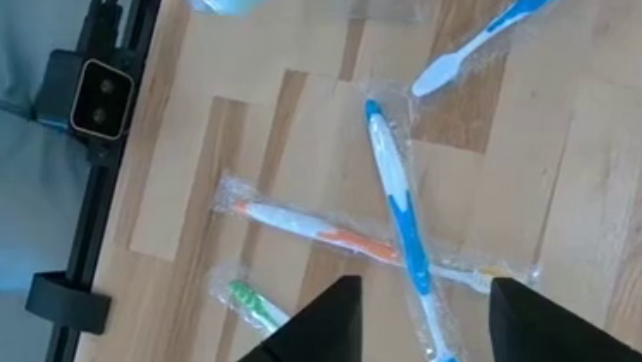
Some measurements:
gripper pushed 0.1 m where it points... still short of the blue toothbrush at 386,156? Yes
On which side, left or right, of the fingers is the brush at 253,304? Answer in a sentence. In the photo, the brush at 253,304 is found to the left of the gripper.
Compute the lateral displacement of the blue toothbrush at 386,156 from the center of the fingertips. Answer in a sentence. The off-center distance of the blue toothbrush at 386,156 from the gripper centerline is 0.003 m left.
How far up or down in the gripper frame must the TCP shift to be aligned with the brush at 253,304? Answer in a sentence. To bring the jaws onto the brush at 253,304 vertically in the wrist view, the gripper should travel 0.124 m down.
In this picture, how far from the camera is the brush at 253,304? Answer in a sentence. The distance from the camera to the brush at 253,304 comes out to 0.347 m.
